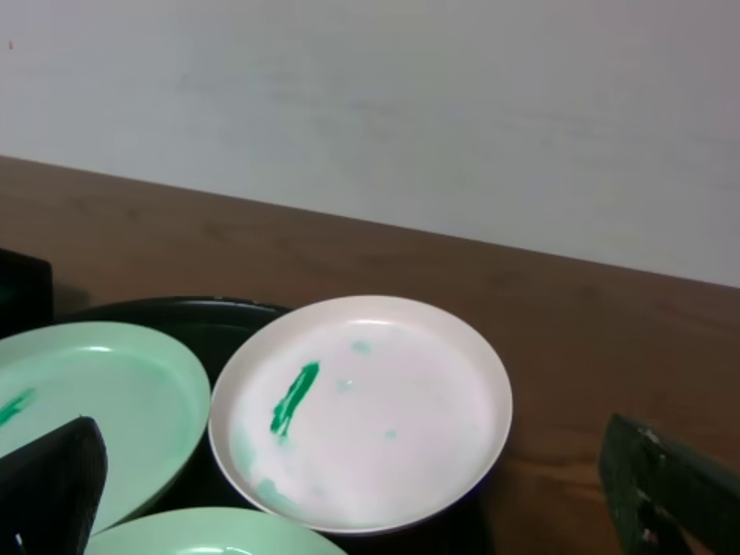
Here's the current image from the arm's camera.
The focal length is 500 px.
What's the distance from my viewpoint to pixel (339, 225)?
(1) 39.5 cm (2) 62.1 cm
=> (2)
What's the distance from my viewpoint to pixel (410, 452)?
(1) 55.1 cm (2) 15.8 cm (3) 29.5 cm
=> (3)
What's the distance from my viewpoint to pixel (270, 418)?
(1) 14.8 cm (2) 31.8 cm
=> (2)
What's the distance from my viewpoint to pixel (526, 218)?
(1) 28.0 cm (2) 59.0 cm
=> (2)
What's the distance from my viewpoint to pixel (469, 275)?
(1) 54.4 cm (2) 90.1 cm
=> (1)
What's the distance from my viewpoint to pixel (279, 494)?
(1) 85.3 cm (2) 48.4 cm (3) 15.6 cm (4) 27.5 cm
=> (4)
